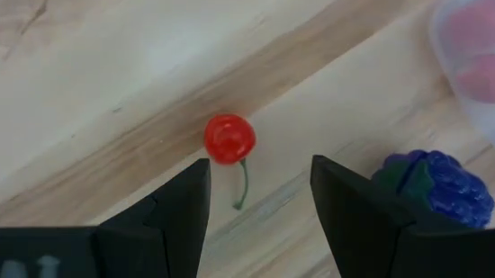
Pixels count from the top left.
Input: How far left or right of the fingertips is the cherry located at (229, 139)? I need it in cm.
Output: 1.1 cm left
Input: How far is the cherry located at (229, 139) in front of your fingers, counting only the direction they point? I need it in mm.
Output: 35 mm
